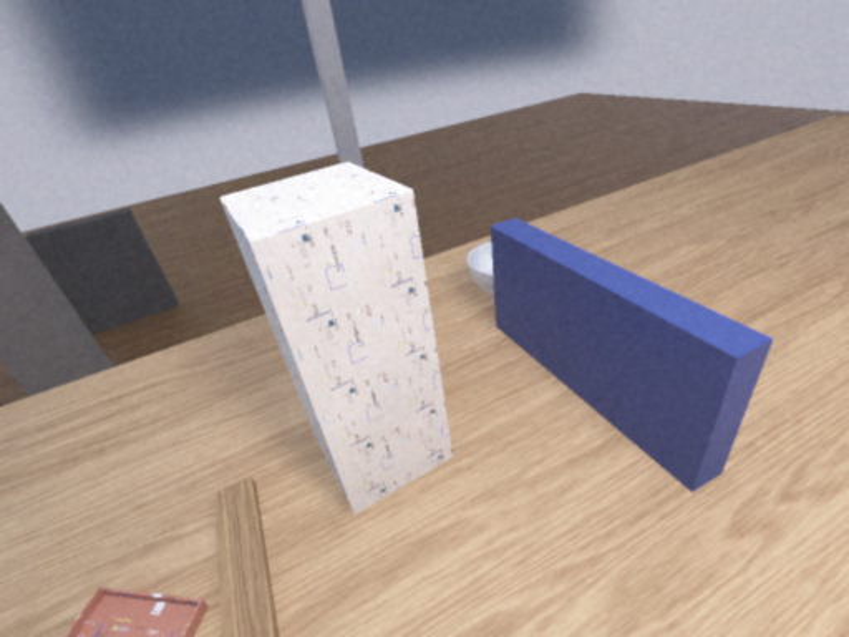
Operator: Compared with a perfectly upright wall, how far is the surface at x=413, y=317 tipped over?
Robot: Roughly 0°
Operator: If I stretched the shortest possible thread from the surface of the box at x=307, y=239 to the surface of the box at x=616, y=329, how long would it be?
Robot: Roughly 5.2 in
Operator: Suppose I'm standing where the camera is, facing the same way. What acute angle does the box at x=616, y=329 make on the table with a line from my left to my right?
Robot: Roughly 64°
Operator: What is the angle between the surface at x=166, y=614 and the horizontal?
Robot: Roughly 0°
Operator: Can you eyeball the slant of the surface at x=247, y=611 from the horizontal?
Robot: Roughly 0°
